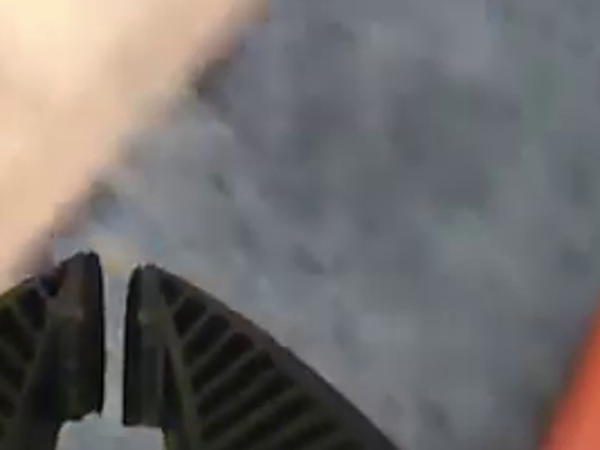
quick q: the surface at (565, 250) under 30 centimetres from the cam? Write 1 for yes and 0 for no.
1
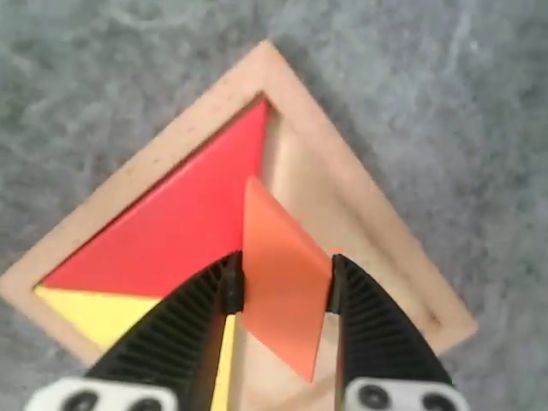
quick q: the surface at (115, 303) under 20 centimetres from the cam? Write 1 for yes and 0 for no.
1
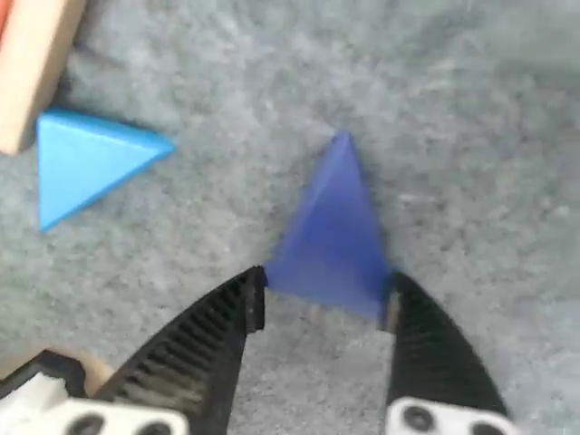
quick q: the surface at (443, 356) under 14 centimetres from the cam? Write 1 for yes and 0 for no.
1
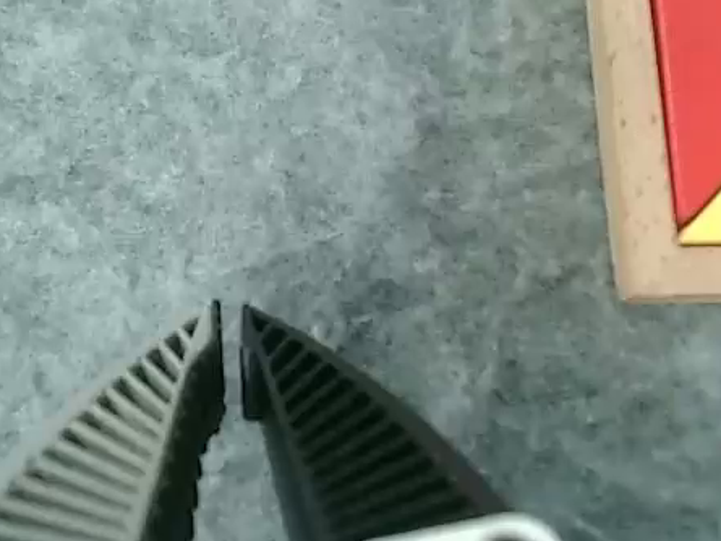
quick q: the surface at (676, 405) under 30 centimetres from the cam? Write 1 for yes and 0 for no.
1
